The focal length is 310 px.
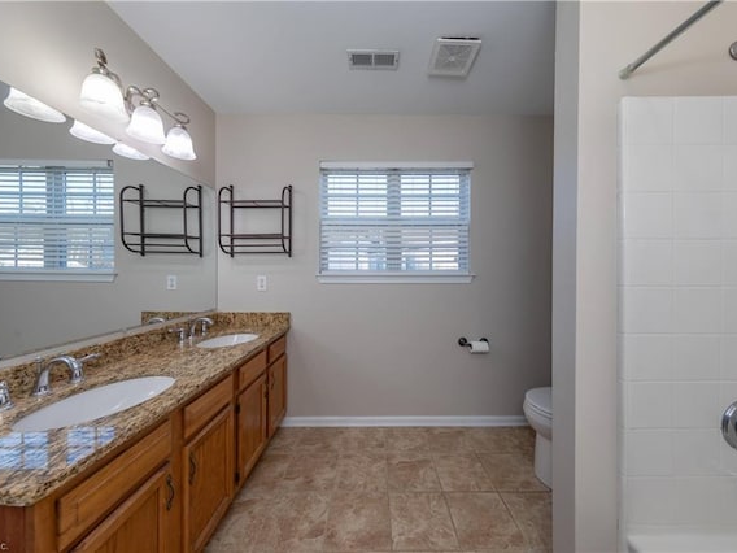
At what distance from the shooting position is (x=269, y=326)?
2393 millimetres

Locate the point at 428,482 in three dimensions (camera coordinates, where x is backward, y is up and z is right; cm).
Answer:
(-178, -118, 35)

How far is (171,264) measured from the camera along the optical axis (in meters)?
1.96

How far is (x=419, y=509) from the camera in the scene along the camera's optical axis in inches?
62.4

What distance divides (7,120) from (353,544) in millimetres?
2158

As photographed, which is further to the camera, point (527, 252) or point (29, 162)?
point (527, 252)

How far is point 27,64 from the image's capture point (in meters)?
1.20

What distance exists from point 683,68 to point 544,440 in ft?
6.00

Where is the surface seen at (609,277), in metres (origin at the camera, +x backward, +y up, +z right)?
(-1.07, 0.00, 0.85)

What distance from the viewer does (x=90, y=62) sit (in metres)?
1.43

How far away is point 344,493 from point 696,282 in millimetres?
1833

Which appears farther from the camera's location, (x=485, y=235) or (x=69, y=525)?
(x=485, y=235)

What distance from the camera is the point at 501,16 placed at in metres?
1.45

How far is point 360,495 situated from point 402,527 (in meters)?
0.30

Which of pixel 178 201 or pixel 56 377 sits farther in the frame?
pixel 178 201

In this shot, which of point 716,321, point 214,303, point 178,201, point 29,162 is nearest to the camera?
point 716,321

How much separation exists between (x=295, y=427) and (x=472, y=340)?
4.99 feet

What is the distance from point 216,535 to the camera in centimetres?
147

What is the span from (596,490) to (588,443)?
0.17 metres

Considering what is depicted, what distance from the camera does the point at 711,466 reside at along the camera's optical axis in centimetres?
101

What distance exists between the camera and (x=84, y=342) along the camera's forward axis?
1.41 meters

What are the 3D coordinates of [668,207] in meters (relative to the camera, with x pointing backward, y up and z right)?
(-1.01, 0.23, 1.01)

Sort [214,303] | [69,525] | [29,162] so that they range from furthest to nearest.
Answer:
[214,303] → [29,162] → [69,525]
